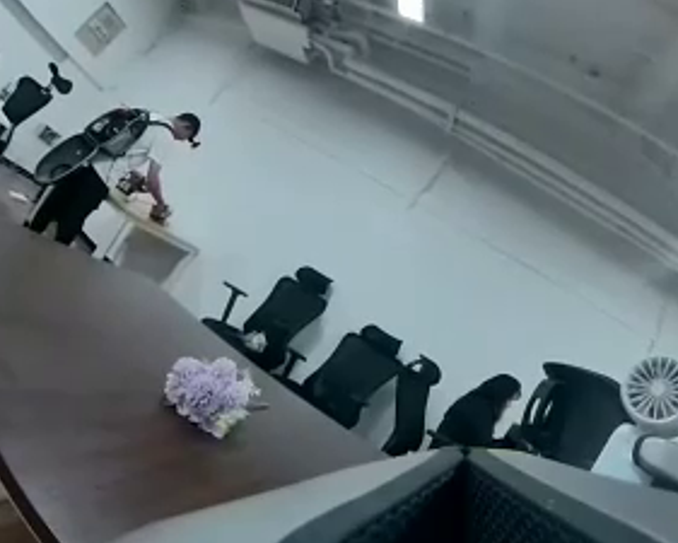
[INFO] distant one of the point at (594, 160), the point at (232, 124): The point at (232, 124)
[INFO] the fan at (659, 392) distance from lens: 0.20m
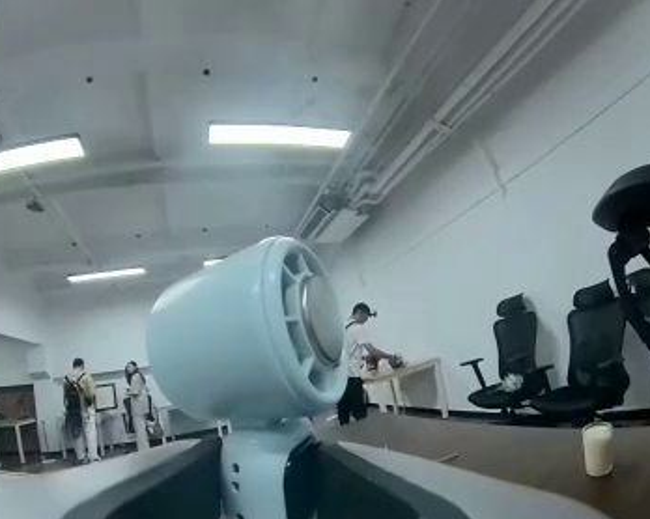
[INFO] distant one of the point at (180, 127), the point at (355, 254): The point at (355, 254)
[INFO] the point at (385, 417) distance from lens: 1.18m
